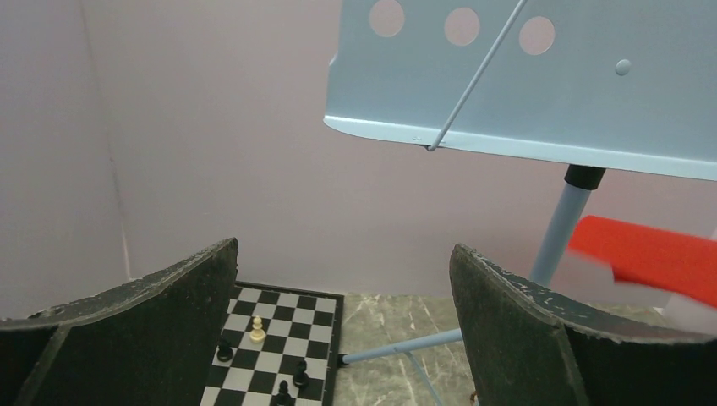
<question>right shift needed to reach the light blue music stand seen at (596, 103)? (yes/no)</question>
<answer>yes</answer>
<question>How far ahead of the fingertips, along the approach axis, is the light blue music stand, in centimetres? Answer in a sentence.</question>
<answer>In the pointing direction, the distance still to close between the jaws and the light blue music stand is 10.5 cm.</answer>
